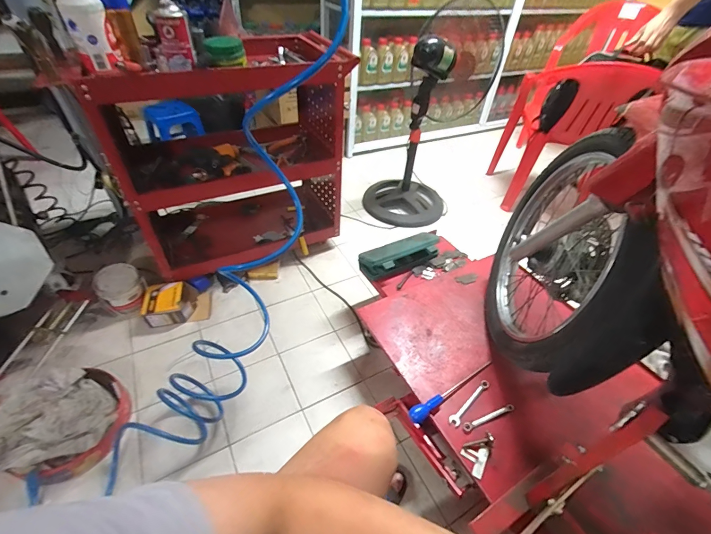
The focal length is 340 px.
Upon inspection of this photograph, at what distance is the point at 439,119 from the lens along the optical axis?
1.98 meters

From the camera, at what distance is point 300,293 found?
1.25 m

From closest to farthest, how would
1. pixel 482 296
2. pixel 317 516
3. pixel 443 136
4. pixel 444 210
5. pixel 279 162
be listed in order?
pixel 317 516, pixel 482 296, pixel 279 162, pixel 444 210, pixel 443 136

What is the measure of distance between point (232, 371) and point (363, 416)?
0.70m

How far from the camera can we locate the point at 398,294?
1.04 metres

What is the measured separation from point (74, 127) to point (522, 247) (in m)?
1.26

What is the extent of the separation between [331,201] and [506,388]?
92.1 cm

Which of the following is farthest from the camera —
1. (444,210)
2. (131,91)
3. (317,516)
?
(444,210)

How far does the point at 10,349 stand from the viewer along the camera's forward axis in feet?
2.77

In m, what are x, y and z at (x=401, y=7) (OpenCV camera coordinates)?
(0.204, -1.160, 1.506)

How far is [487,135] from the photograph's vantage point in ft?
6.58

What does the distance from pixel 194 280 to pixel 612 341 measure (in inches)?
46.02

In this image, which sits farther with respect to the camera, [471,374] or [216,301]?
[216,301]

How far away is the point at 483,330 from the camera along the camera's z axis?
37.60 inches

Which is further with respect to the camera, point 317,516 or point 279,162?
point 279,162

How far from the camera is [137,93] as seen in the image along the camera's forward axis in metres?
0.76

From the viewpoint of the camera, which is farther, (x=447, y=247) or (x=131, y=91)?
(x=447, y=247)

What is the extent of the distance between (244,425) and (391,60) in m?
1.69

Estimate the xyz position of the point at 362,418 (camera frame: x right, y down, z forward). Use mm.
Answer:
(9, 191, 426)

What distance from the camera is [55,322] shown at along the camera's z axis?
37.67 inches

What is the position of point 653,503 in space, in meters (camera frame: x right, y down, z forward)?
(0.565, 0.448, 0.640)

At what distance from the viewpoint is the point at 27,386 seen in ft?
2.71

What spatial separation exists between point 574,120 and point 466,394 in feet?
3.80
